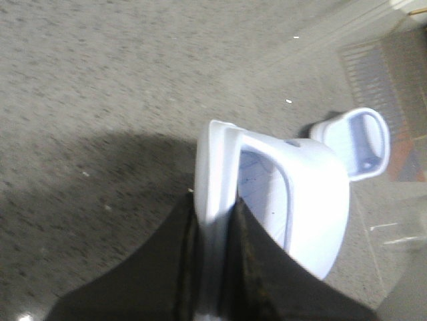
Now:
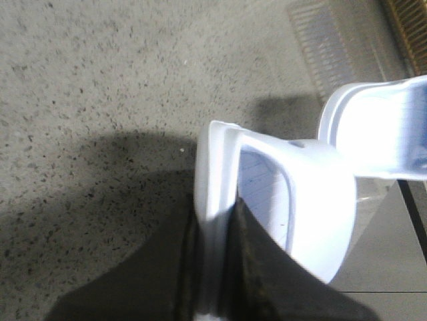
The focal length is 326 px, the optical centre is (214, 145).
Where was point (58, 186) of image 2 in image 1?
hidden
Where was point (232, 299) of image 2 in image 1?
on the gripper
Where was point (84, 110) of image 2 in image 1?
hidden
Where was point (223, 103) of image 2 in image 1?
hidden
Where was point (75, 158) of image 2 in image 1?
hidden
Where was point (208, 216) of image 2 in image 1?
moved
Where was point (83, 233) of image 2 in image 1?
hidden
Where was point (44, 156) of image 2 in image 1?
hidden
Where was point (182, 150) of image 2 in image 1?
hidden
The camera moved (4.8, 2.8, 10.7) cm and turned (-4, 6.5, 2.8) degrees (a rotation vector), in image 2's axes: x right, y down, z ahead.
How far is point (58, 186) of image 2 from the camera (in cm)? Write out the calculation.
Match in image 1: hidden, so can't triangulate
Depth by eye ≈ 16.4 cm
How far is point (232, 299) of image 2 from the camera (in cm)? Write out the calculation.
Match in image 1: it moves with the camera, so can't triangulate
Depth by eye ≈ 8.6 cm
